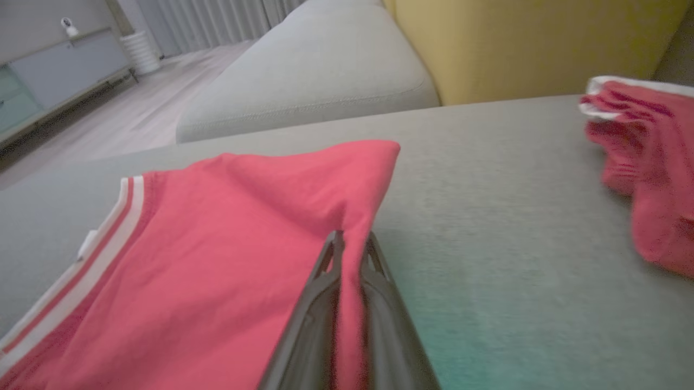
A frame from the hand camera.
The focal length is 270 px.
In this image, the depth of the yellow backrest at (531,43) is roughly 364 millimeters.
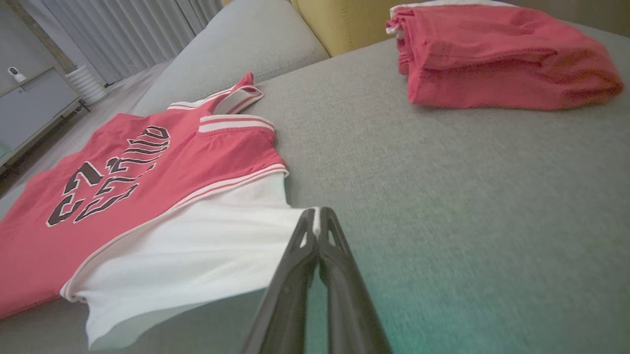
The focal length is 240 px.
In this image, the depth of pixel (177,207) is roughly 169 millimeters.
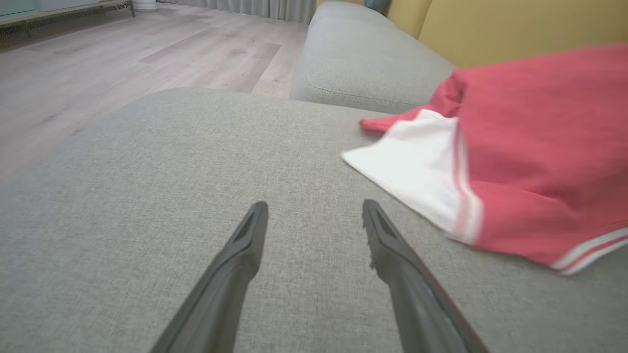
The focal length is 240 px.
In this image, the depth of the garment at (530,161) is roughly 190 millimeters.
